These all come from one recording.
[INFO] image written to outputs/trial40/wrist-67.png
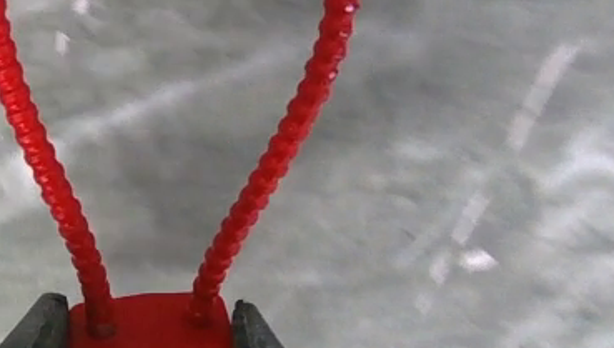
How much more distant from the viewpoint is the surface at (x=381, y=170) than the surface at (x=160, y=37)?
Roughly 3.2 cm.

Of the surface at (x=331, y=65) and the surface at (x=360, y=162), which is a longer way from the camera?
The surface at (x=360, y=162).

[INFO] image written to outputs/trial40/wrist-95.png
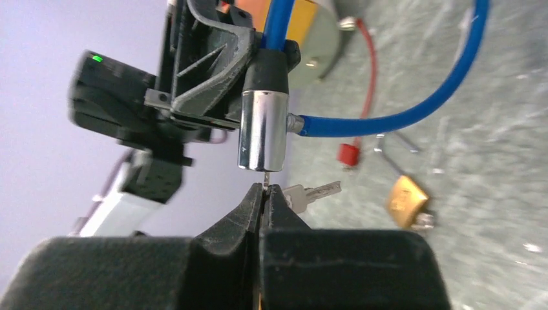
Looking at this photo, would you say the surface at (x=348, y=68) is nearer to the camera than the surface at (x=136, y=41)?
Yes.

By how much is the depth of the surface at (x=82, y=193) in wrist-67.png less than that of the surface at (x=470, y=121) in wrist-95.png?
12.0 cm.

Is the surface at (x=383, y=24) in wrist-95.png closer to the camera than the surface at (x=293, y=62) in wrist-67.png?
No.

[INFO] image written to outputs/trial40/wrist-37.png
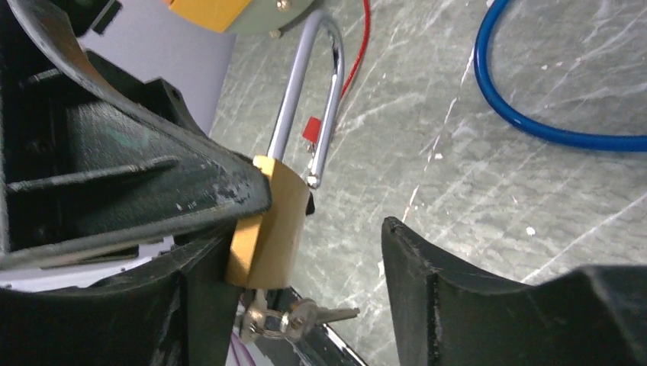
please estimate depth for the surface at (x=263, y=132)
Roughly 57.8 cm.

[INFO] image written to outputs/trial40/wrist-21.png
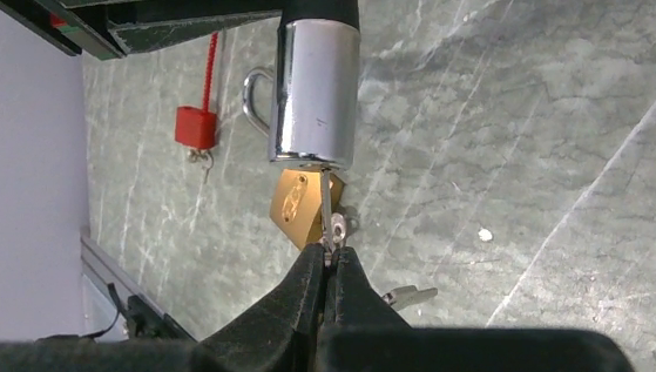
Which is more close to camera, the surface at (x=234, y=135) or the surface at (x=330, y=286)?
The surface at (x=330, y=286).

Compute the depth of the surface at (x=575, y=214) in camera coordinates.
Roughly 22.3 cm.

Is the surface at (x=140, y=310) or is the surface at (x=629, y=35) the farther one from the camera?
The surface at (x=140, y=310).

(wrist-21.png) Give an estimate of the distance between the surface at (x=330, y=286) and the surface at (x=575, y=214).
Roughly 15.8 cm.

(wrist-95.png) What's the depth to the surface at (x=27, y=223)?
Roughly 70.5 cm.

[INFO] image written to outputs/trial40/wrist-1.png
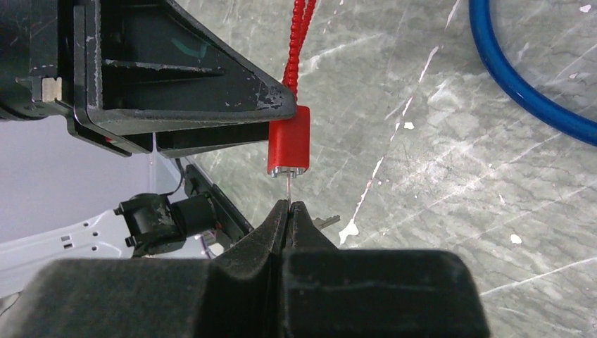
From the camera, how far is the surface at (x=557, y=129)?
Roughly 18.5 cm.

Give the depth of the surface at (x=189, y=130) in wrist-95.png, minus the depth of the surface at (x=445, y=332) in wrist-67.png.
5.4 cm.

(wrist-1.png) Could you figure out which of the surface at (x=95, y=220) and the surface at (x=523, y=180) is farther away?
The surface at (x=95, y=220).

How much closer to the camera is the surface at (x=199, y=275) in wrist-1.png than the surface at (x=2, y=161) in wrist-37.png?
6.8 cm.

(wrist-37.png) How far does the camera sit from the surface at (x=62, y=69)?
Roughly 11.0 cm.

